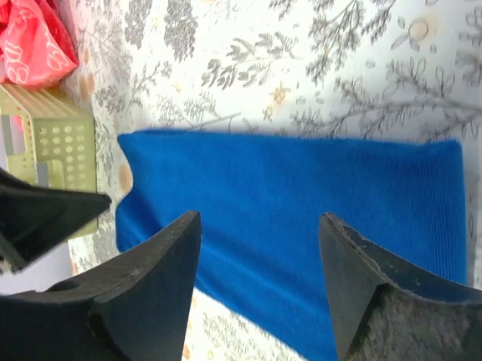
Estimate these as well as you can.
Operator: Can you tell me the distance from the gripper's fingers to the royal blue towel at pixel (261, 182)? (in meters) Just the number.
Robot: 0.100
